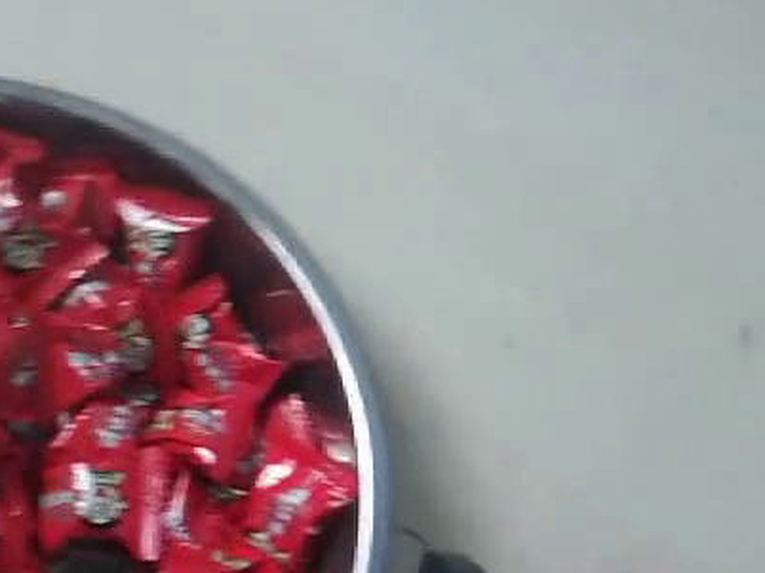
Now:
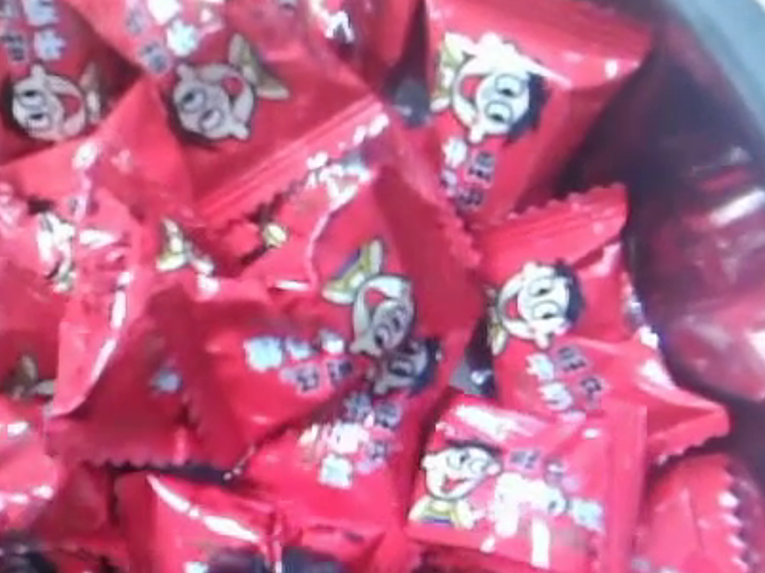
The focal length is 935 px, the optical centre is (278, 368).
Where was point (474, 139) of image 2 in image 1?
[151, 260]
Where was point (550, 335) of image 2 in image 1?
[202, 343]
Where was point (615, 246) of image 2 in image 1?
[227, 303]
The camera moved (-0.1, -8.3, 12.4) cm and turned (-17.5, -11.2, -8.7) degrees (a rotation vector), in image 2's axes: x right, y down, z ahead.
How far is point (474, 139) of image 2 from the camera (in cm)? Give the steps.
Same point in image 1: (151, 260)
Lens distortion: small
With the camera's turn undone = (151, 260) rotated by (17.5, 11.2, 8.7) degrees = (375, -54)
Shift in y = -54 - 139 = -193 px
Pixels from centre = -54 - 368 = -422 px
Depth = (focal length × move down - pixels from centre × move ahead) / shift = (935 × (-8.3) - (-422) × 12.4) / (-193) = (-7760.5 - (-5232.8)) / (-193) = -2527.7 / (-193) = 13.1 cm
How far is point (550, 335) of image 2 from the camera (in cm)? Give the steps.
Same point in image 1: (202, 343)
Lens distortion: small
With the camera's turn undone = (202, 343) rotated by (17.5, 11.2, 8.7) degrees = (415, 47)
Shift in y = 47 - 335 = -288 px
Pixels from centre = 47 - 368 = -321 px
Depth = (focal length × move down - pixels from centre × move ahead) / shift = (935 × (-8.3) - (-321) × 12.4) / (-288) = (-7760.5 - (-3980.4)) / (-288) = -3780.1 / (-288) = 13.1 cm
